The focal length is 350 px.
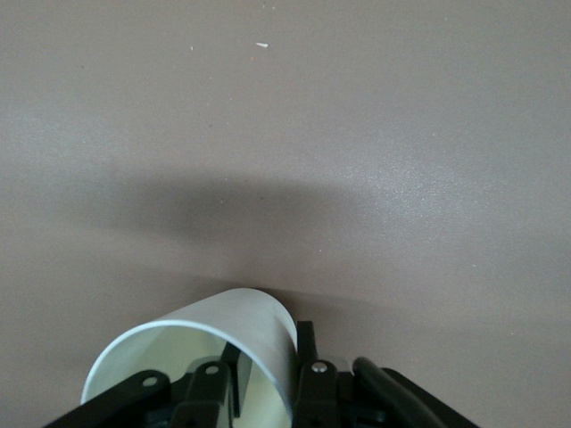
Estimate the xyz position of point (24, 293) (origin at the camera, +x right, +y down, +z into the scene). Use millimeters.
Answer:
(-154, 46, 201)

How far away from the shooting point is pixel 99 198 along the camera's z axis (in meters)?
0.195

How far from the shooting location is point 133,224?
0.194 m

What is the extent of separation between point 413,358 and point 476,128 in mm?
127

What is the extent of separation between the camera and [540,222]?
0.178 meters

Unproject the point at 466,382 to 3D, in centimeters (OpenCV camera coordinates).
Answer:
(9.6, 9.0, 18.4)

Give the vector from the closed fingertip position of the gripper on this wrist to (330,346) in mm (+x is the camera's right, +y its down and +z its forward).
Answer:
(34, 12, 25)

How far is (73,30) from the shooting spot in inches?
7.56

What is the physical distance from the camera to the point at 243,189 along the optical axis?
189mm

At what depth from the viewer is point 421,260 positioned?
0.183 meters

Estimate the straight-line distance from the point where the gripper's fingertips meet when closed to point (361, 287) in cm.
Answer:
5.9

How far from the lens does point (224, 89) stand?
7.38 inches

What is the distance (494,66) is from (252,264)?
16.4cm

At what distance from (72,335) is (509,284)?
0.805ft

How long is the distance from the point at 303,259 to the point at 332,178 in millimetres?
46

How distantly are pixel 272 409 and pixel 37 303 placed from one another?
0.149 metres

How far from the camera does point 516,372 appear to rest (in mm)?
182

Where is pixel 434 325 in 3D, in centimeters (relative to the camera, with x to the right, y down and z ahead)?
(7.9, 5.9, 18.4)

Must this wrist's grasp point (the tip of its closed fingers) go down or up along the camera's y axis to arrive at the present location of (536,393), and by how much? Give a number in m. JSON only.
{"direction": "down", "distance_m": 0.035}

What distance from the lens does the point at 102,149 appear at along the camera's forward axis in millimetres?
194

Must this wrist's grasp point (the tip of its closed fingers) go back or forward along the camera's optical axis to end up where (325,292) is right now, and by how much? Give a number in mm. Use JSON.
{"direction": "forward", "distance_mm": 24}

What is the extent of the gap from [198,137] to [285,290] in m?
0.096
